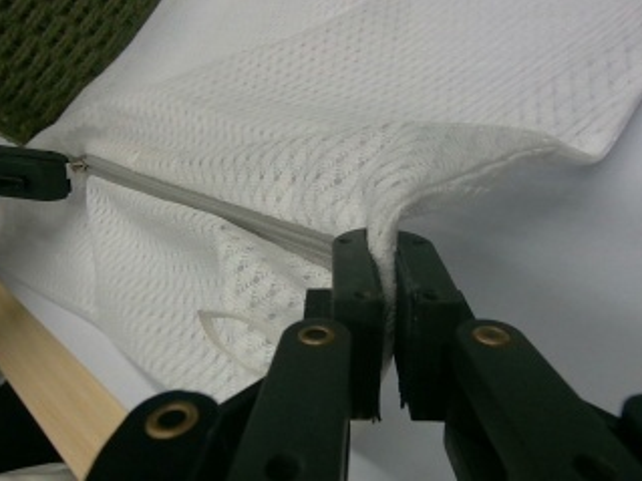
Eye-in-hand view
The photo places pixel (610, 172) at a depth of 15.4 centimeters.
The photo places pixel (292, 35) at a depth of 27.7 centimeters.
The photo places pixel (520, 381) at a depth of 5.8 centimeters.
